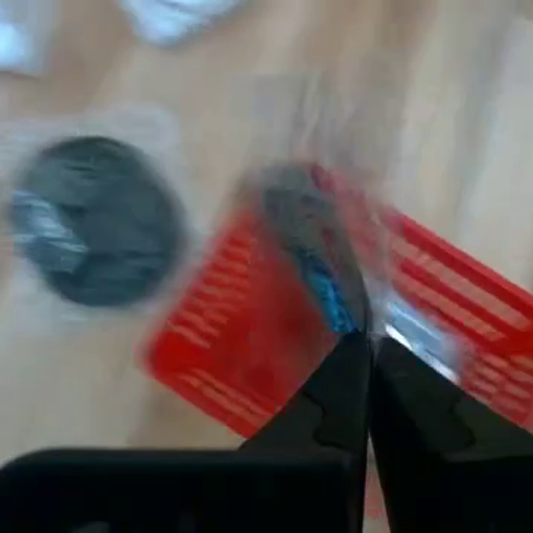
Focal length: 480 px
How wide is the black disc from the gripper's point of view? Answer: 7.7 centimetres.
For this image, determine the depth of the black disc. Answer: 25.0 centimetres.
